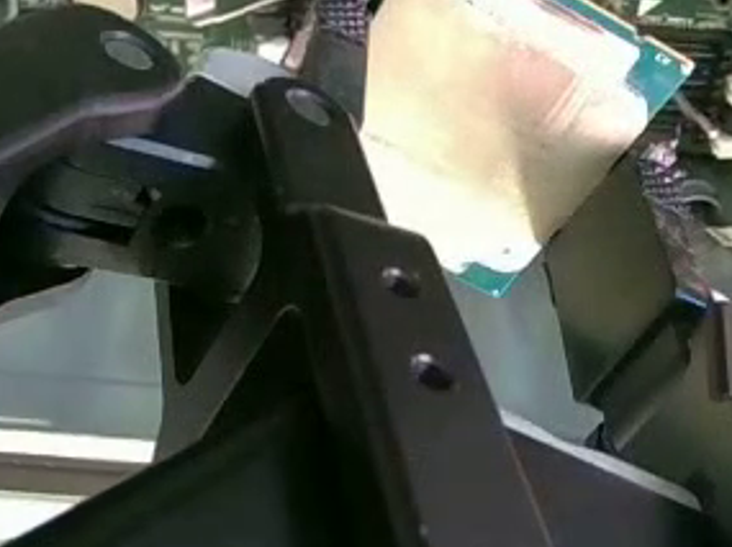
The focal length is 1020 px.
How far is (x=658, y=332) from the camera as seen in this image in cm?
12.7

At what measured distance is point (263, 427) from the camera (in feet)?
0.252

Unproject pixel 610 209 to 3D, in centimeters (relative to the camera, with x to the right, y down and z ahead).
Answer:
(3.6, -0.9, 14.8)

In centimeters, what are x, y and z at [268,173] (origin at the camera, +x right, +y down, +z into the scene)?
(-0.9, -1.0, 9.9)

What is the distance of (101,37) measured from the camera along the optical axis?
0.336ft

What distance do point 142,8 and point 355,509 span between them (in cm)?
27.6

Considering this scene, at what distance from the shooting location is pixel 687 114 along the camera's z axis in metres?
0.326

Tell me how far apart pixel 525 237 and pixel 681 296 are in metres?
0.039

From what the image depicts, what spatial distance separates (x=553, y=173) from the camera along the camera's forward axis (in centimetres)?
15.2

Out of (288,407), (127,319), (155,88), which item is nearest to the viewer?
(288,407)

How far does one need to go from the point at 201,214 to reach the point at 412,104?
0.048 metres

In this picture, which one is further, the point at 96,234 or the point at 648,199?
the point at 648,199

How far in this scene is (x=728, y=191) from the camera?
1.087ft

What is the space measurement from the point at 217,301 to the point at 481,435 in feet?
0.145

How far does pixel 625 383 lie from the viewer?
5.07 inches

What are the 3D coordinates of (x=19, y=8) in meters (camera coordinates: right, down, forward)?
(-0.110, -0.084, 0.321)

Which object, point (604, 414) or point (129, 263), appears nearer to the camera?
point (129, 263)

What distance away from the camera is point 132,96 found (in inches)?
3.86

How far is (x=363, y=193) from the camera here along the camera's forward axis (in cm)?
10.1

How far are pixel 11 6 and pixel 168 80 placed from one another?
0.878ft

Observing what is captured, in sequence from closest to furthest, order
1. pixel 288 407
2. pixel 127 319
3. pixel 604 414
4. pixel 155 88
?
pixel 288 407
pixel 155 88
pixel 604 414
pixel 127 319

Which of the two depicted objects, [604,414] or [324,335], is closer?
[324,335]

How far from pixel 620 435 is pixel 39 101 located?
0.076 meters
